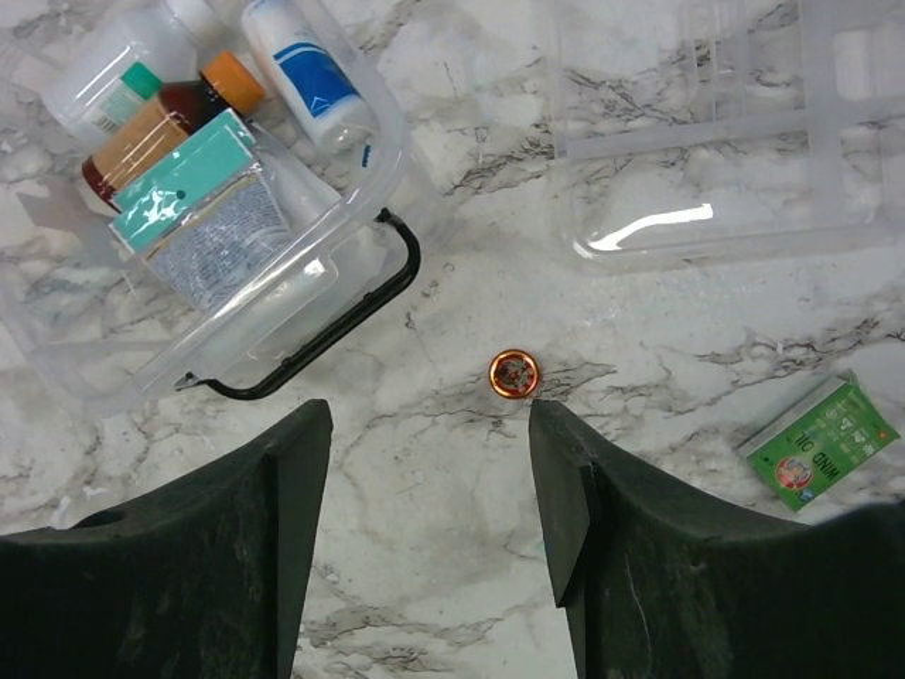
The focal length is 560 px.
To bring the small copper disc near (514, 375) toward the orange cap near (228, 77), should the gripper drag it rightward in the image? No.
Turn this picture upside down. Is the orange cap near (228, 77) then on the right or left of the small copper disc near (514, 375)? Right.
